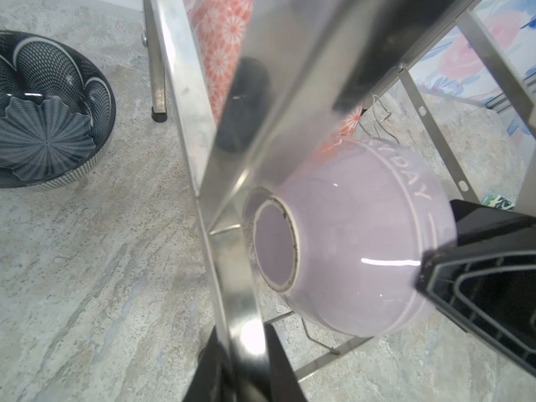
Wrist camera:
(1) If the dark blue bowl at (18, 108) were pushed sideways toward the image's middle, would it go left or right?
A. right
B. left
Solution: A
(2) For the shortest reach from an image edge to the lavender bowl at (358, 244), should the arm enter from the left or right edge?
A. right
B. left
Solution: A
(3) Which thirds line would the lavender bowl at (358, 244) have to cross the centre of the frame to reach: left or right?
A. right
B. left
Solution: B
